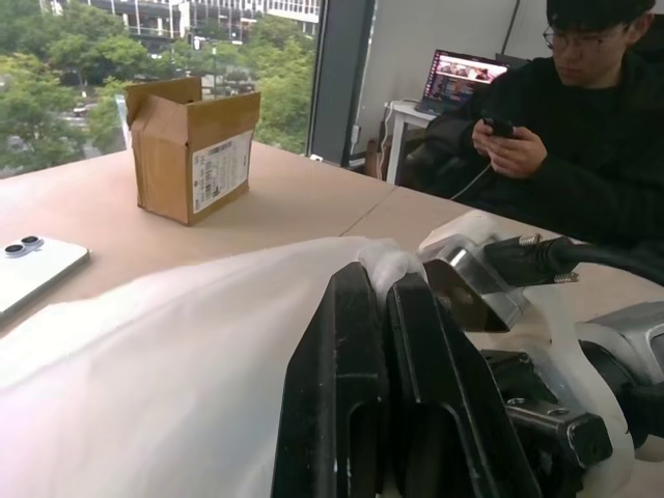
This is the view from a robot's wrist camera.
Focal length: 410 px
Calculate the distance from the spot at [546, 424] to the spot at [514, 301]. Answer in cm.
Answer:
approximately 4.4 centimetres
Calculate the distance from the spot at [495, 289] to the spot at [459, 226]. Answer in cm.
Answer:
approximately 2.8 centimetres
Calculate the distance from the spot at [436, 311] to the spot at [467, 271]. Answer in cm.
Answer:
approximately 7.9 centimetres
